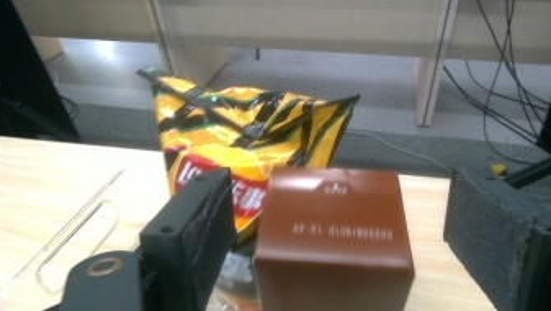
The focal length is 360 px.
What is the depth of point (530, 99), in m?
1.640
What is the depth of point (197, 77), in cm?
178.7
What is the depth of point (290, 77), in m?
1.968
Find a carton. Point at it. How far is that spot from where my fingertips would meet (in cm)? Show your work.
Where the fingertips would meet: at (337, 188), depth ≈ 11.2 cm
Carton: at (334, 257), depth ≈ 11.4 cm
Ahead = object depth − fingertip depth = 11.4 − 11.2 = 0.2 cm
Right of the fingertips ≈ -0.1 cm
Down from the fingertips ≈ 2.2 cm
Distance = √(ahead² + right² + down²) = √(0.2² + (-0.1)² + 2.2²) = 2.2 cm
